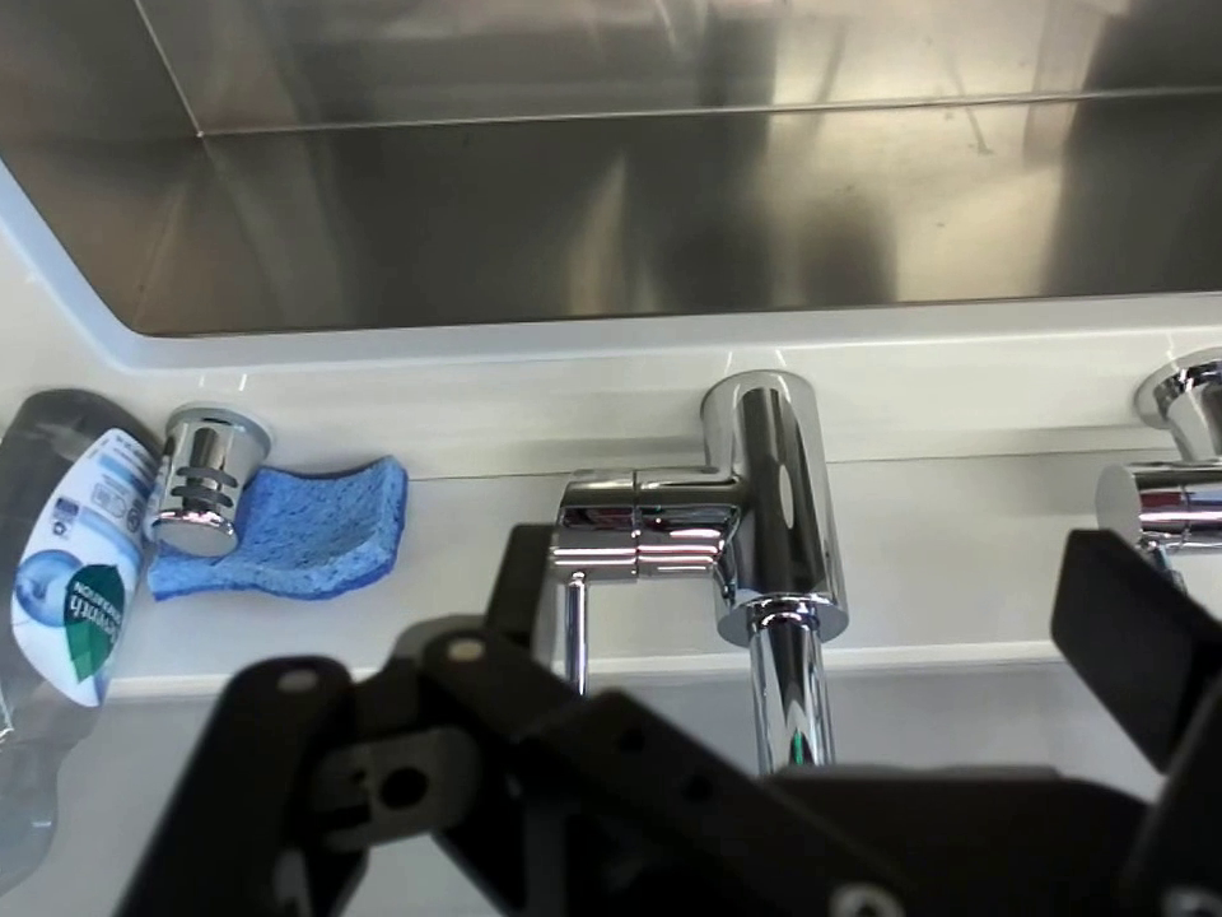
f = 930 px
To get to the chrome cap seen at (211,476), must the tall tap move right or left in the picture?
left

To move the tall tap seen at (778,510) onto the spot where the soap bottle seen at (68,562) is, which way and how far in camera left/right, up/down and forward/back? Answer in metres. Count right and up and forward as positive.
(-0.281, -0.020, -0.007)

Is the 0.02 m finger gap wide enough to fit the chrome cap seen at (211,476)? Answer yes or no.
no

